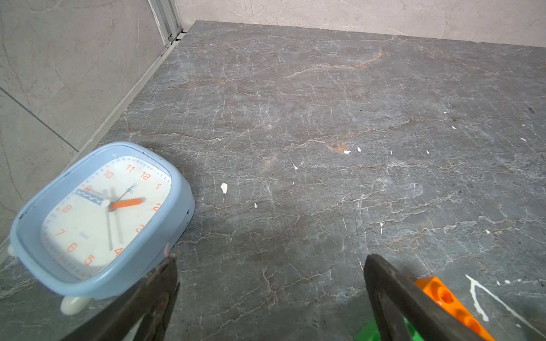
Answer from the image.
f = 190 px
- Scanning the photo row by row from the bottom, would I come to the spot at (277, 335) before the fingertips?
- Yes.
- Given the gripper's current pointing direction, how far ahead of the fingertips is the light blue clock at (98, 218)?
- 0.04 m.
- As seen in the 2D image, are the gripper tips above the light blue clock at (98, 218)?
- No.
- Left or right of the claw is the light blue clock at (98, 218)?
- Left.
